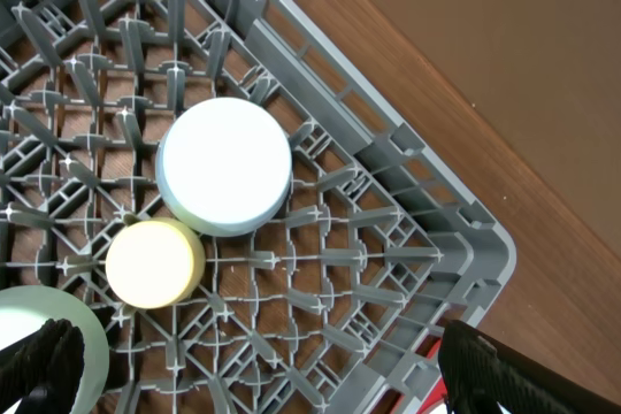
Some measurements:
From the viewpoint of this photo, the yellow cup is 9.6 in away.
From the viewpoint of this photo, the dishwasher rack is 15.7 in away.
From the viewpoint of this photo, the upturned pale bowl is 11.2 in away.
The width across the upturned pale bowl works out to 4.2 in.
